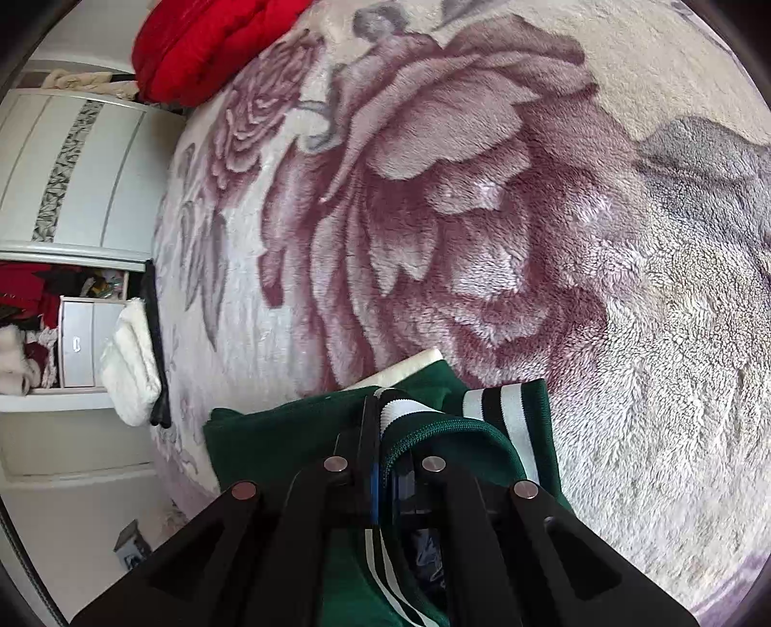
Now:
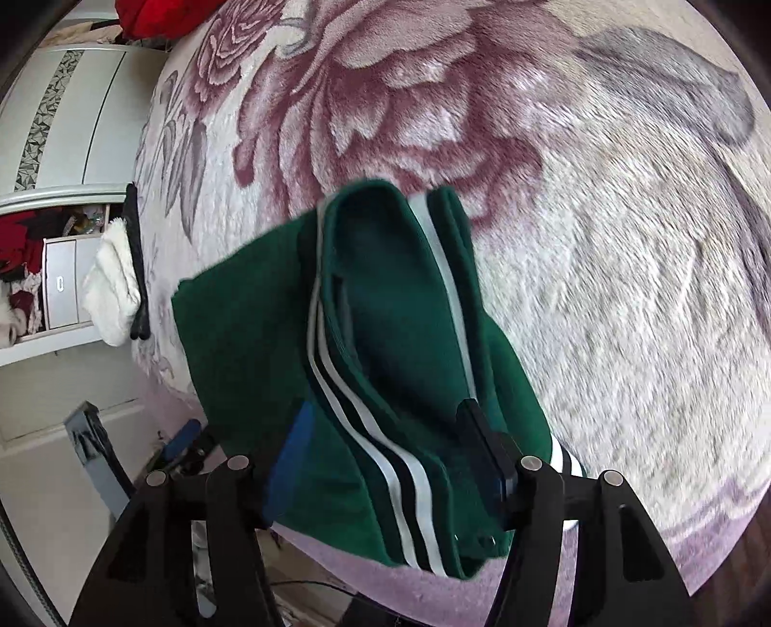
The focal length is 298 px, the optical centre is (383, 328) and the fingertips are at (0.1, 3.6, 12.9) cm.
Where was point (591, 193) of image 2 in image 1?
[652, 348]
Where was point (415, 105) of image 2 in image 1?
[470, 242]
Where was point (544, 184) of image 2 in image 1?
[608, 344]
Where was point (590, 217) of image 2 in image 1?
[648, 373]
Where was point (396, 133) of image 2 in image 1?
[449, 278]
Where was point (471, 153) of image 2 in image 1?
[534, 307]
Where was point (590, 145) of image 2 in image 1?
[652, 290]
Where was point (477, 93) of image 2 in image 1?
[538, 228]
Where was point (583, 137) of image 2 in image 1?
[646, 280]
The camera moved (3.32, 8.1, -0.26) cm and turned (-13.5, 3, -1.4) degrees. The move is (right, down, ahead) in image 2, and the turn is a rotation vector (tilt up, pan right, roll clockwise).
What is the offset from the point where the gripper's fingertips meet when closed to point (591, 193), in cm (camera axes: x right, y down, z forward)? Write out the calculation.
In image 1: (652, 348)
Lens distortion: too large to triangulate
Estimated depth ~ 16.2 cm
Right of the camera ~ 15.3 cm
Down from the camera ~ -9.9 cm
Offset = (right, down, depth) - fingertips = (15.3, -9.9, 16.2) - (0.1, 3.6, 12.9) = (15.2, -13.5, 3.3) cm
Between the fingers? no
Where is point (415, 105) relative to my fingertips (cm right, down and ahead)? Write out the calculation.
In image 1: (470, 242)
Lens distortion: too large to triangulate
Estimated depth ~ 21.7 cm
Right of the camera ~ 3.0 cm
Down from the camera ~ -20.6 cm
Offset = (right, down, depth) - fingertips = (3.0, -20.6, 21.7) - (0.1, 3.6, 12.9) = (2.9, -24.2, 8.8) cm
Between the fingers? no
